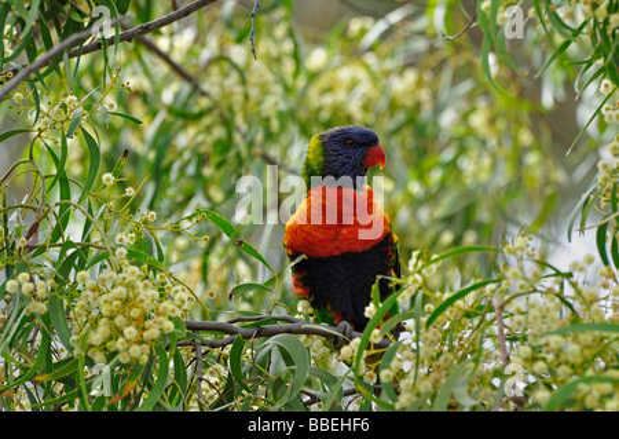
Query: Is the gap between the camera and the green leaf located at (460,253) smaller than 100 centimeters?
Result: Yes
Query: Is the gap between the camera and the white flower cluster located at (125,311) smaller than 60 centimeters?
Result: No
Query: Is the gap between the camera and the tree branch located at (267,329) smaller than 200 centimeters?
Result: Yes
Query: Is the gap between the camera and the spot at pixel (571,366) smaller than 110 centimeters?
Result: Yes
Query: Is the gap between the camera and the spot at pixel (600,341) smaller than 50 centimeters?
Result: No
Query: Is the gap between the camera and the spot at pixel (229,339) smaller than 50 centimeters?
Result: No
